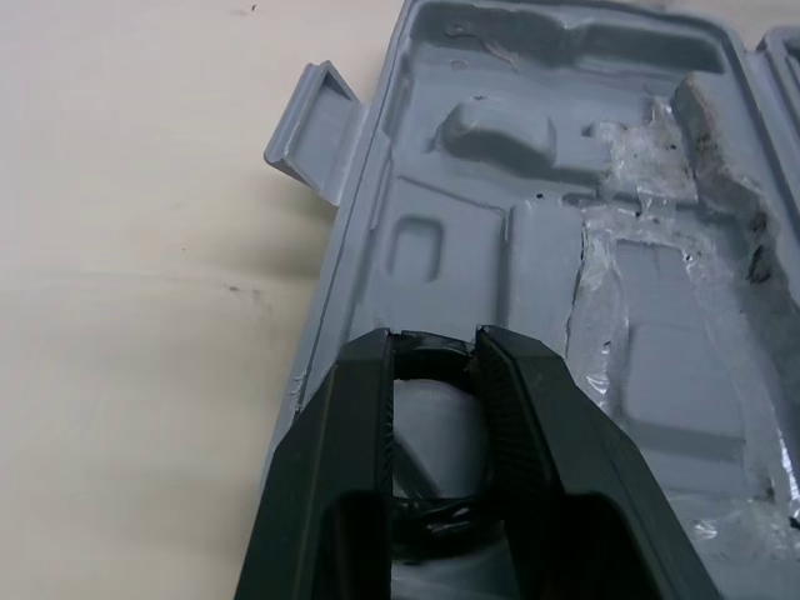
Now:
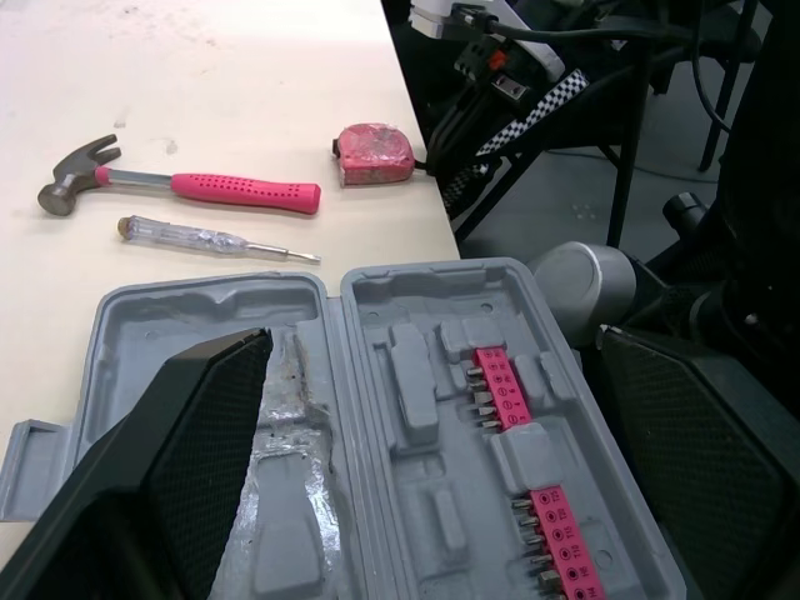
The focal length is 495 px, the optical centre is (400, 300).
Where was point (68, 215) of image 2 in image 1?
out of view
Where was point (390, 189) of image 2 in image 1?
out of view
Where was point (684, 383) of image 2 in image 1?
on the gripper
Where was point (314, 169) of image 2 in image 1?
out of view
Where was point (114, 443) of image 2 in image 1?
on the gripper
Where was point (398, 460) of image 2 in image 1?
out of view
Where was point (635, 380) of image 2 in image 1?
on the gripper
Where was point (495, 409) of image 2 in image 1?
out of view
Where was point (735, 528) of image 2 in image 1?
on the gripper
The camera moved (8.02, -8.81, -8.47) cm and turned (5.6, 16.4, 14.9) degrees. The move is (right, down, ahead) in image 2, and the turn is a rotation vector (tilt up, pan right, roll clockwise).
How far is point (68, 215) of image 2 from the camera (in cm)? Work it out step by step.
In image 1: out of view, so can't triangulate
Depth ≈ 32.8 cm
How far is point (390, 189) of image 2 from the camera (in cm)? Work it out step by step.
In image 1: out of view, so can't triangulate
Depth ≈ 37.2 cm
